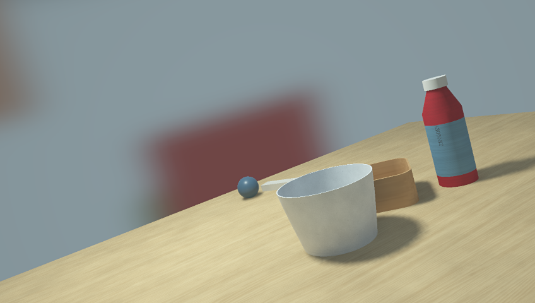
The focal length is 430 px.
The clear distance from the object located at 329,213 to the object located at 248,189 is 11.4 inches.
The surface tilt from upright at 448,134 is 0 deg.
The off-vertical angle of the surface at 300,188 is 9 deg.
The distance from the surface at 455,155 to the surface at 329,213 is 8.5 inches.
